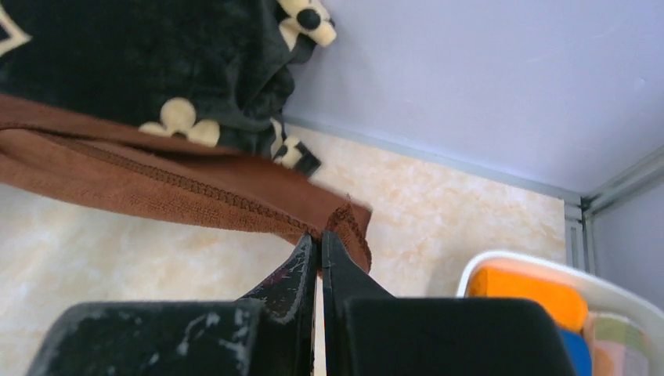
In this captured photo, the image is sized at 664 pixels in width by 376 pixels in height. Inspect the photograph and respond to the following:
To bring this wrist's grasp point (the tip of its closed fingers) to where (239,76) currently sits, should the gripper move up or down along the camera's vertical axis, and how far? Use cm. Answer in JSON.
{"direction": "up", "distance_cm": 16.3}

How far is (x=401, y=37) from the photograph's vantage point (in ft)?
1.48

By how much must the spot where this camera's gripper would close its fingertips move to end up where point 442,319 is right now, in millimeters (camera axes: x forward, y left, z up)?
(-116, -15, 8)

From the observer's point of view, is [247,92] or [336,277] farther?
[247,92]

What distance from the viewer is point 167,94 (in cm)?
39.2

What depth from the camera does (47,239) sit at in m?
0.49

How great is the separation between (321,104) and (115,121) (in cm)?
31.5

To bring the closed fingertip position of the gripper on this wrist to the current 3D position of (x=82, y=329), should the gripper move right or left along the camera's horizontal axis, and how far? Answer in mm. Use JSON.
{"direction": "left", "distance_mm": 20}

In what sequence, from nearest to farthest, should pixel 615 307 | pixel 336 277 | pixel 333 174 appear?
pixel 336 277 → pixel 615 307 → pixel 333 174

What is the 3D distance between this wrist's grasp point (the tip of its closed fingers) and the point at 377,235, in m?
0.39

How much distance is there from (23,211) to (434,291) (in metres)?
0.63

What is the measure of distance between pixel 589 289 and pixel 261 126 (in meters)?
0.49

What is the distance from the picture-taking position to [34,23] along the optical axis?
1.184 ft

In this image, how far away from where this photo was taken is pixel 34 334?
0.43 metres

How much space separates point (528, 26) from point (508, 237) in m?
0.31

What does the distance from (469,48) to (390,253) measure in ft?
0.99

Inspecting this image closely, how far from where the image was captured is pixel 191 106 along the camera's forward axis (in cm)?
40.5

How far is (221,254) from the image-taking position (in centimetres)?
49.5

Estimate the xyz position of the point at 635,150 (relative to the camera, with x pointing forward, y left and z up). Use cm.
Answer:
(48.7, -44.1, 5.9)

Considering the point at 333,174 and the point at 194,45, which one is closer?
the point at 194,45

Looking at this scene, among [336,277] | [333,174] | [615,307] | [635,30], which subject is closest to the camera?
[336,277]

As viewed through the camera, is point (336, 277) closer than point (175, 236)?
Yes

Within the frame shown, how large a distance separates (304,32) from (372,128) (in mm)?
222

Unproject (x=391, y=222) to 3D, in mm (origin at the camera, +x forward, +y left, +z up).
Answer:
(535, -93, -50)

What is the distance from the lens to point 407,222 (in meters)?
0.54

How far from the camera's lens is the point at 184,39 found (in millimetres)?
373

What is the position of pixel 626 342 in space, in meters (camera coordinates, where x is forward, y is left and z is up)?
(0.402, -0.353, -0.183)
